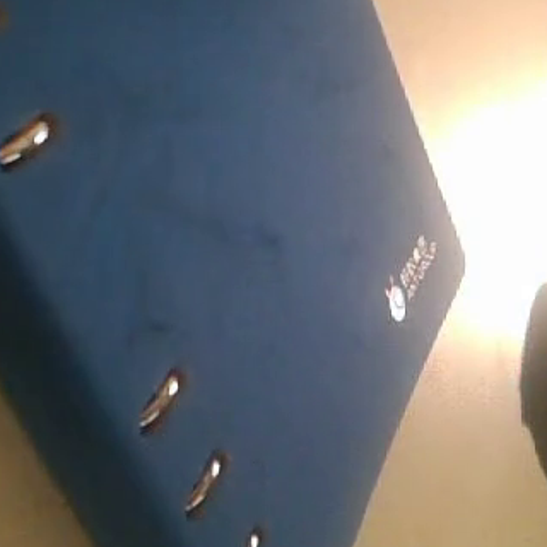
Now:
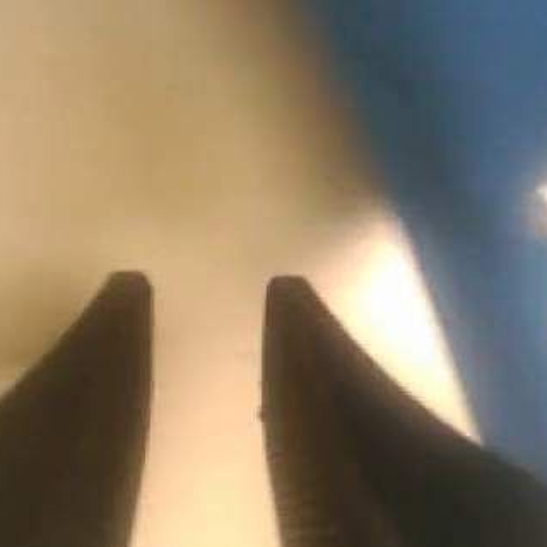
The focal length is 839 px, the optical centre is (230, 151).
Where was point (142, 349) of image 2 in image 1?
on the gripper
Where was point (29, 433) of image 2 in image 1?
on the gripper
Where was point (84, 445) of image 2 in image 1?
on the gripper
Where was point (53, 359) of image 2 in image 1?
on the gripper
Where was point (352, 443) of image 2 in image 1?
on the gripper
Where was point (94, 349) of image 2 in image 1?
on the gripper
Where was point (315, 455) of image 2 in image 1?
on the gripper
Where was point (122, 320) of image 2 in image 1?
on the gripper
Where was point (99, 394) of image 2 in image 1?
on the gripper
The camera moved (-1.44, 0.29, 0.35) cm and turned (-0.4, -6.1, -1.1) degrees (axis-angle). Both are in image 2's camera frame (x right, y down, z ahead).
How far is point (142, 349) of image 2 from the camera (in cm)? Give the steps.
In image 1: it moves with the camera, so can't triangulate
Depth by eye ≈ 9.9 cm
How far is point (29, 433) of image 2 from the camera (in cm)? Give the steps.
In image 1: it moves with the camera, so can't triangulate
Depth by eye ≈ 7.4 cm
